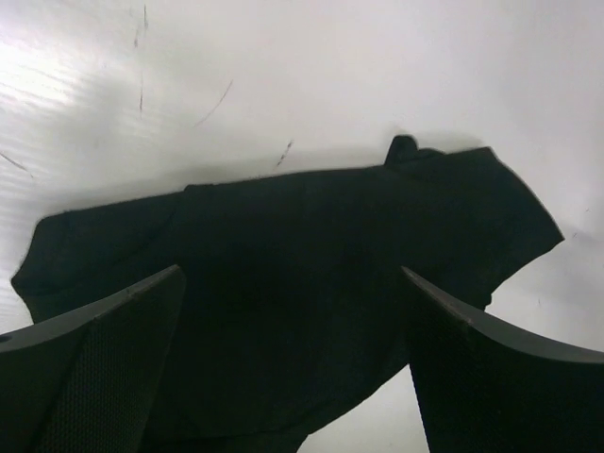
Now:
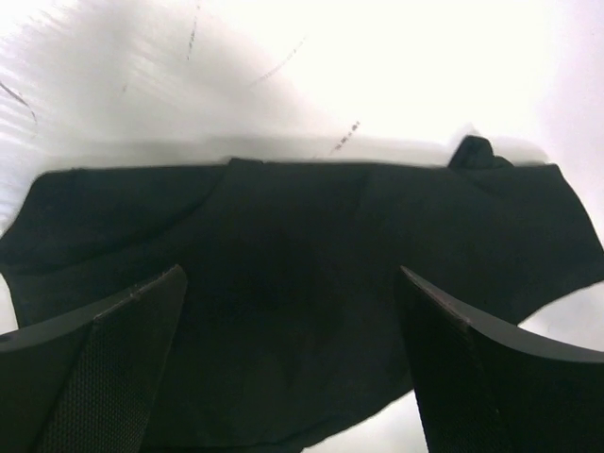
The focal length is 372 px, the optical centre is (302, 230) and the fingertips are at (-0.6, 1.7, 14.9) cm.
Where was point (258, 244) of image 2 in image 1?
[222, 251]
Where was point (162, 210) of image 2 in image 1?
[137, 233]
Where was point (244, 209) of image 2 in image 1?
[204, 224]
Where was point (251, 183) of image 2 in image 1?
[207, 202]
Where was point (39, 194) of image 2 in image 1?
[41, 234]
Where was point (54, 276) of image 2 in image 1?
[61, 296]
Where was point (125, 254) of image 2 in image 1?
[114, 271]
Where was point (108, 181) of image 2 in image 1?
[92, 217]
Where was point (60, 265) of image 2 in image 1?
[65, 286]
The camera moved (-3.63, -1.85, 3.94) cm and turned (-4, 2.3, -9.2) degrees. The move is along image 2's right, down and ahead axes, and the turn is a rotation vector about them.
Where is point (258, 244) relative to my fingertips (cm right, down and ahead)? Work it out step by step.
In image 1: (222, 251)
Lens distortion: small
Corrected for the turn = (222, 251) rotated by (4, -2.3, 9.2) degrees = (206, 211)
Shift in x = 206 - 258 = -52 px
Pixels from centre = 206 - 302 = -96 px
Depth = (focal length · move right - pixels from centre · move ahead) / shift = (372 · (-3.63) - (-96) · 3.94) / (-52) = (-1350.36 - (-378.24)) / (-52) = -972.12 / (-52) = 18.7 cm
Right of the camera = (x - centre x) · depth / focal length = (258 - 302) · 18.7 / 372 = -2.2 cm
Down from the camera = (y - centre y) · depth / focal length = (244 - 230) · 18.7 / 372 = 0.7 cm
From the fingertips = (right, down, depth) - fingertips = (-2.2, 0.7, 18.7) - (-0.6, 1.7, 14.9) = (-1.6, -1.0, 3.8) cm
Between the fingers? no
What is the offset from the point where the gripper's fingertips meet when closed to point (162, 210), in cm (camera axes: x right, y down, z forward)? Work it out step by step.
In image 1: (137, 233)
Lens distortion: small
Corrected for the turn = (137, 233) rotated by (4, -2.3, 9.2) degrees = (122, 179)
Shift in x = 122 - 162 = -40 px
Pixels from centre = 122 - 302 = -180 px
Depth = (focal length · move right - pixels from centre · move ahead) / shift = (372 · (-3.63) - (-180) · 3.94) / (-40) = (-1350.36 - (-709.2)) / (-40) = -641.16 / (-40) = 16.0 cm
Right of the camera = (x - centre x) · depth / focal length = (162 - 302) · 16.0 / 372 = -6.0 cm
Down from the camera = (y - centre y) · depth / focal length = (210 - 230) · 16.0 / 372 = -0.9 cm
From the fingertips = (right, down, depth) - fingertips = (-6.0, -0.9, 16.0) - (-0.6, 1.7, 14.9) = (-5.4, -2.6, 1.1) cm
Between the fingers? no
